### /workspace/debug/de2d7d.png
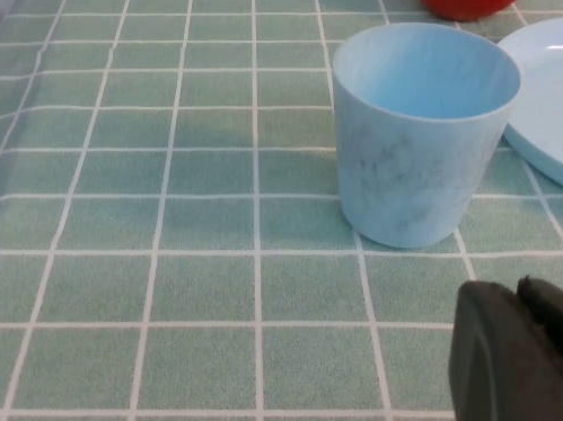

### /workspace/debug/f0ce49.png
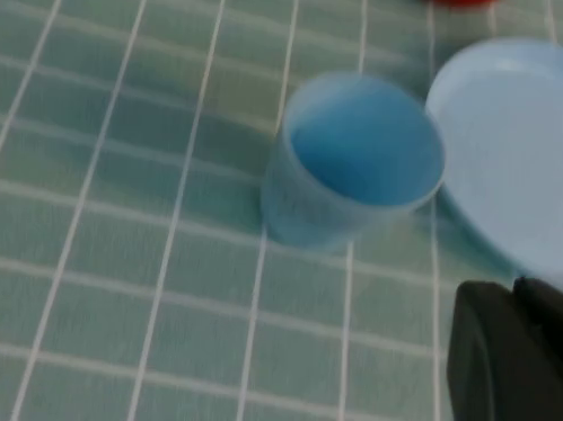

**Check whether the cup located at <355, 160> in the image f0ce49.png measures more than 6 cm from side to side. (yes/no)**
Yes

